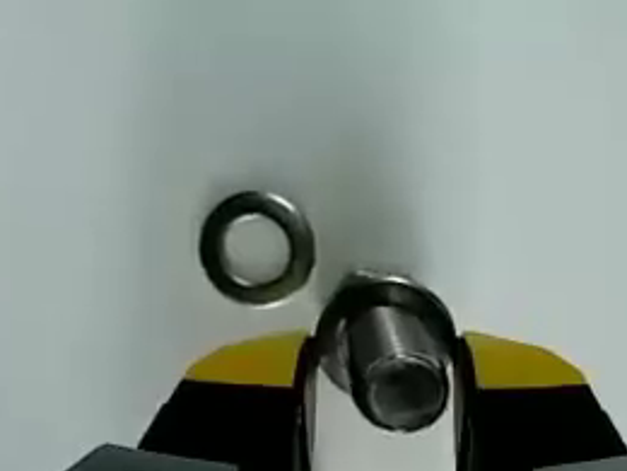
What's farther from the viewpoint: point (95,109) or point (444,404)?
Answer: Point (95,109)
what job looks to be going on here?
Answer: it looks like small metal hardware is being picked up or placed.
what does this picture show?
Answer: a gripper with black and yellow fingers is around a shiny metal bolt-like part, with a metal ring lying nearby on a pale surface.
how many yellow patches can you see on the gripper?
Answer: there are two yellow patches.
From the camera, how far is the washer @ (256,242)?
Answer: 16.2 cm
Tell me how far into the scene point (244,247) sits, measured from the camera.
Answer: 16.2 cm
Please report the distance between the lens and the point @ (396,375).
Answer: 9.8 cm
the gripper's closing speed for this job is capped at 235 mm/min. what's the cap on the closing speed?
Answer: 235 mm/min
